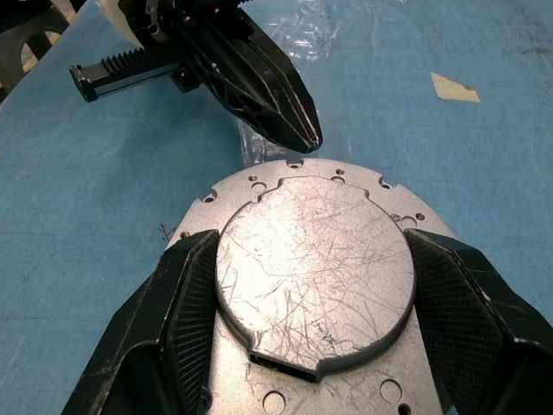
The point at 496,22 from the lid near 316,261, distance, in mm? 285 millimetres
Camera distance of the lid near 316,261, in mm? 91 millimetres
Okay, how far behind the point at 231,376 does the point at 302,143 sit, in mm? 51 millimetres
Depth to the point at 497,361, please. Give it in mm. 62 millimetres
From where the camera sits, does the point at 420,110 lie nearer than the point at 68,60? yes
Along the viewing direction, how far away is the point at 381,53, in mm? 240 millimetres
